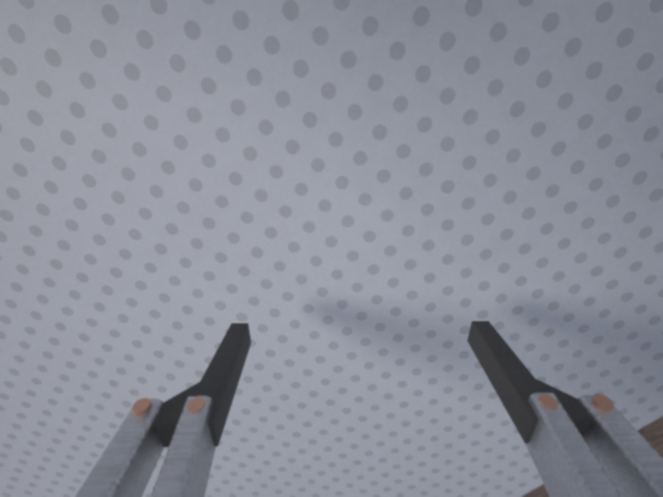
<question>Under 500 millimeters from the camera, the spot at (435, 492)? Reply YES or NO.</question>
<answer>YES.</answer>
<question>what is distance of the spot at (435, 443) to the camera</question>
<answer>It's 197 millimeters away.</answer>
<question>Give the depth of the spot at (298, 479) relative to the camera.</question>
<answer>214 millimeters from the camera.</answer>
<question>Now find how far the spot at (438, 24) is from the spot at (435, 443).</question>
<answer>Somewhere around 218 millimeters.</answer>
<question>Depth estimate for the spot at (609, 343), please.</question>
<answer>Somewhere near 161 millimeters.</answer>
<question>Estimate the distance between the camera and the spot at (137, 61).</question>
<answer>About 109 millimeters from the camera.</answer>
